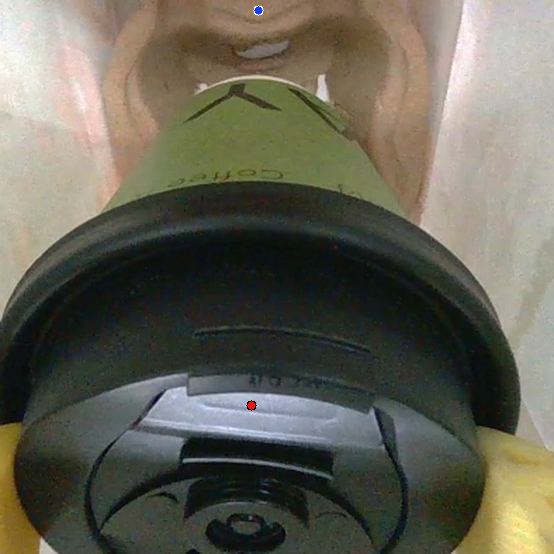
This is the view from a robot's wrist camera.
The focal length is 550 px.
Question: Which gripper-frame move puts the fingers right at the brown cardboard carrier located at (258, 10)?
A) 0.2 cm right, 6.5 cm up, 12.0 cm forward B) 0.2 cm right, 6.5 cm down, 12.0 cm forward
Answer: A

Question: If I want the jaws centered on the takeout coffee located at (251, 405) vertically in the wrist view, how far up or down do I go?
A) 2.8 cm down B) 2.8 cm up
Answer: B

